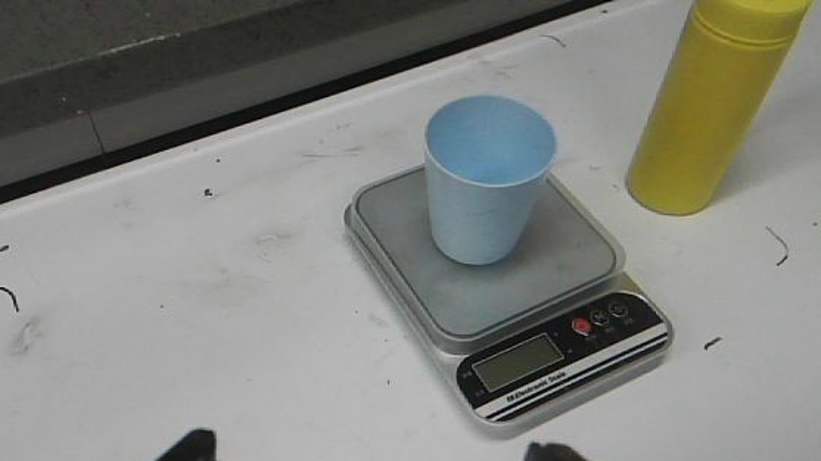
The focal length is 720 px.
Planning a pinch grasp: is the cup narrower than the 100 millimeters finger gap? yes
